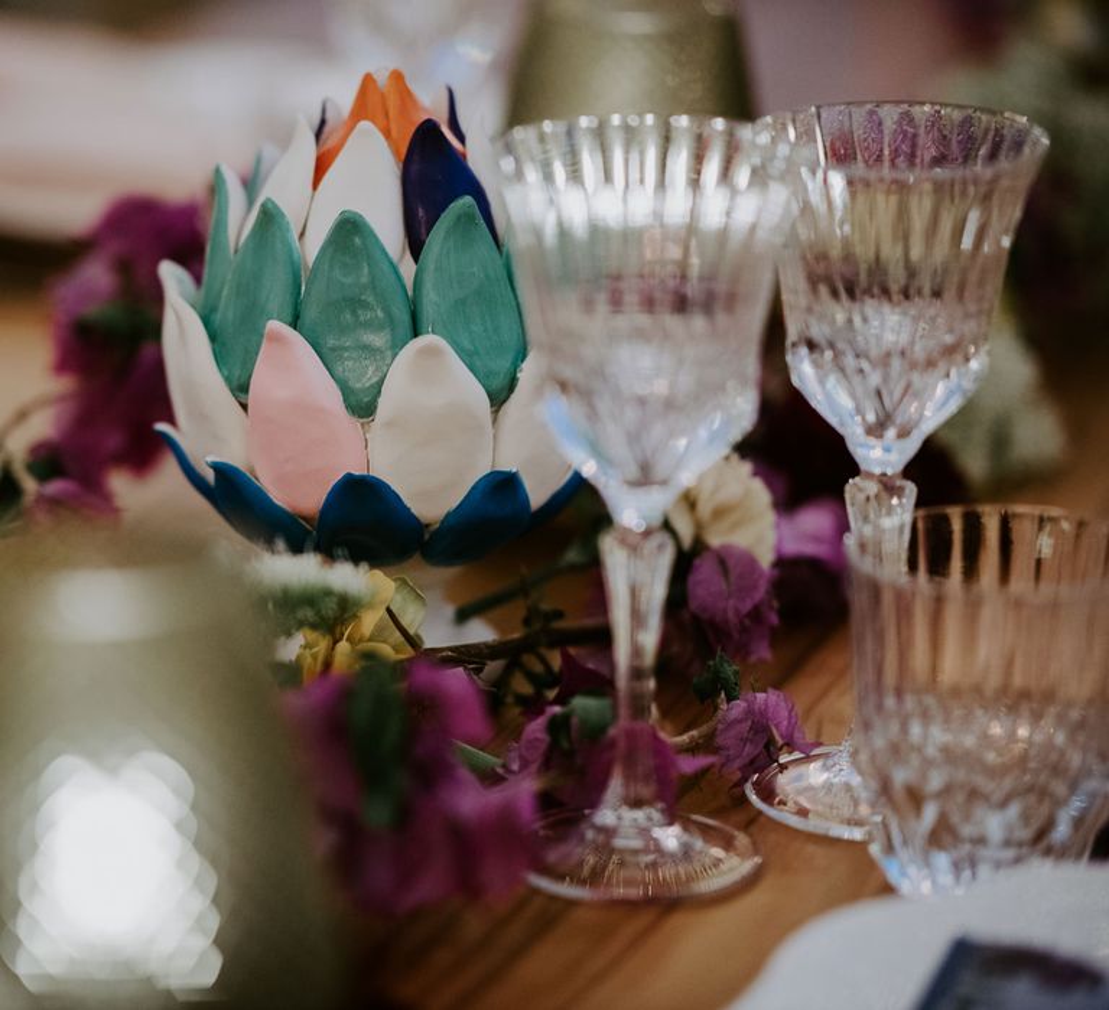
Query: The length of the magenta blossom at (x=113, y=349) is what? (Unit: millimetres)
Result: 112 millimeters.
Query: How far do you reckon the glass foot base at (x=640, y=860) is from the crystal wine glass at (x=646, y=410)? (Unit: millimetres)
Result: 115 millimeters.
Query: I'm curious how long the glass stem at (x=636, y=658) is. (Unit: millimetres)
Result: 68 millimeters.
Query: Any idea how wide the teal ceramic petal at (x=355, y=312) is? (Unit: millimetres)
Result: 30 millimeters.
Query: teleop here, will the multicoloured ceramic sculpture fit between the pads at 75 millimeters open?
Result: No.
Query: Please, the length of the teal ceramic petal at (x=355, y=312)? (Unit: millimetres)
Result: 57 millimeters.
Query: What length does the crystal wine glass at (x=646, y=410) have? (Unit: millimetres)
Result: 187 millimeters.
